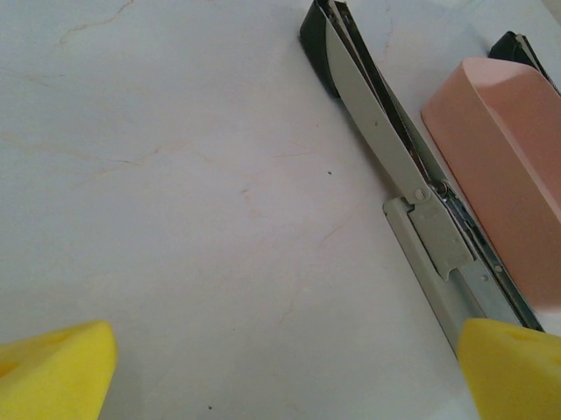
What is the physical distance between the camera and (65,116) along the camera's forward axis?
13.6cm

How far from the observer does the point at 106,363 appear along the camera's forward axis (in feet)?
0.297

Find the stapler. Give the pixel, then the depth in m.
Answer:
[377,131], 0.194 m

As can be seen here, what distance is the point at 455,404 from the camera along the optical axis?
15.9 cm

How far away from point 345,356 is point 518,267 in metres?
0.143

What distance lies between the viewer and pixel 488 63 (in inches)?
9.88

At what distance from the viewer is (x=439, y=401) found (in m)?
0.156

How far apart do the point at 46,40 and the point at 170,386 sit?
5.93 inches

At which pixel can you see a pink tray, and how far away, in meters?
(508, 157), 0.204 meters

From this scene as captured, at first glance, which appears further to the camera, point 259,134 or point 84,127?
point 259,134

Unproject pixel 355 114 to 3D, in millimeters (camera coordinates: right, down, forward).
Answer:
(44, -57, 204)

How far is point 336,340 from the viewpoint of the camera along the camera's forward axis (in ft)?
0.480

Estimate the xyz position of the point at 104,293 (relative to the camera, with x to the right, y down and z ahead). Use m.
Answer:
(-0.060, 0.029, 0.116)

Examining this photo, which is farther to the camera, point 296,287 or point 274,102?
point 274,102

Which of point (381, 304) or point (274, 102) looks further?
point (274, 102)

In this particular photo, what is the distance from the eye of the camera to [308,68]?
220 millimetres

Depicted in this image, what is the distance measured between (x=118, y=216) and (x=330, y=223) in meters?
0.096

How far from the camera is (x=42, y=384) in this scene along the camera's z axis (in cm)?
6.8
